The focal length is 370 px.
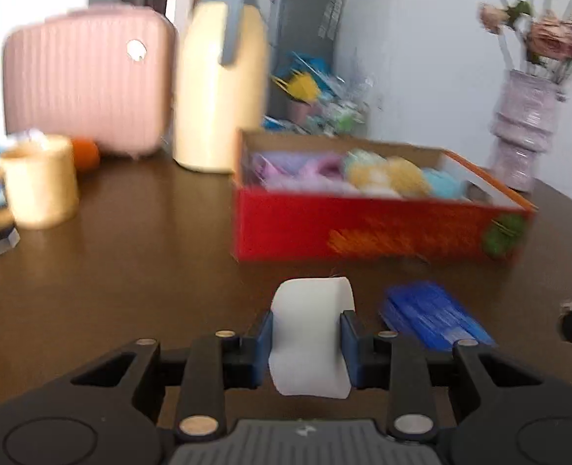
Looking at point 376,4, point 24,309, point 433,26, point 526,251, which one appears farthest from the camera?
point 376,4

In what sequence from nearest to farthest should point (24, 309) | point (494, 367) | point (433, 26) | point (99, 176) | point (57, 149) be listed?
1. point (494, 367)
2. point (24, 309)
3. point (57, 149)
4. point (99, 176)
5. point (433, 26)

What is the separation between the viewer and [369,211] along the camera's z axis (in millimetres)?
318

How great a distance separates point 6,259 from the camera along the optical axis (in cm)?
29.0

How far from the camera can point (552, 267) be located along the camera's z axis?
376 millimetres

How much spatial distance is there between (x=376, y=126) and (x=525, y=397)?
6.838 ft

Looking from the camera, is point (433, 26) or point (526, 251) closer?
point (526, 251)

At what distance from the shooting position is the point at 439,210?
1.059ft

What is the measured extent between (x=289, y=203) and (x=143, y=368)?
23.8cm

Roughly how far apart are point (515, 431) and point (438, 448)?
1.4cm

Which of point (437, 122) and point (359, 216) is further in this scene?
point (437, 122)

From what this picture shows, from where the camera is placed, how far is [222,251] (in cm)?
34.7

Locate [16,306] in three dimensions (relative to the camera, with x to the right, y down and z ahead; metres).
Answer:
(-0.222, 0.061, 0.238)

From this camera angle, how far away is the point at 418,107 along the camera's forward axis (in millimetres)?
1524

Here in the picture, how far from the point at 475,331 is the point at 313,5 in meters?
3.127

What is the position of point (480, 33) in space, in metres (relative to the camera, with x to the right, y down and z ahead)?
(0.680, -0.709, 1.035)

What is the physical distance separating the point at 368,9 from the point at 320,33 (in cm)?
77.8

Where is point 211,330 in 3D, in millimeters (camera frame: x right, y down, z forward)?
(-54, 70, 253)

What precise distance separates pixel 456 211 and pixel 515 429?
30.8 cm

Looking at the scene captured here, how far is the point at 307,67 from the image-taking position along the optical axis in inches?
99.62

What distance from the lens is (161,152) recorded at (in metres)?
0.601

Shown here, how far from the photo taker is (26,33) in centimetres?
41.1

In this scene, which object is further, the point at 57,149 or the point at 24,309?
the point at 57,149
